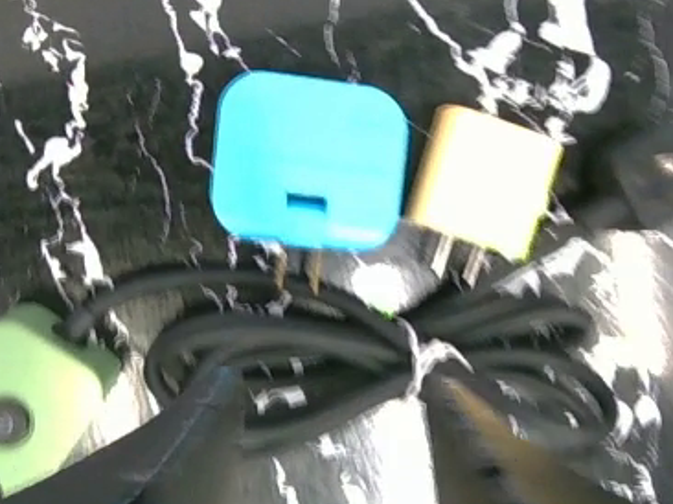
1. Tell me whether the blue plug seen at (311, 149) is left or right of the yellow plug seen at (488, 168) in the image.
left
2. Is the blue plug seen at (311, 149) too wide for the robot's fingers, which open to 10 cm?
no
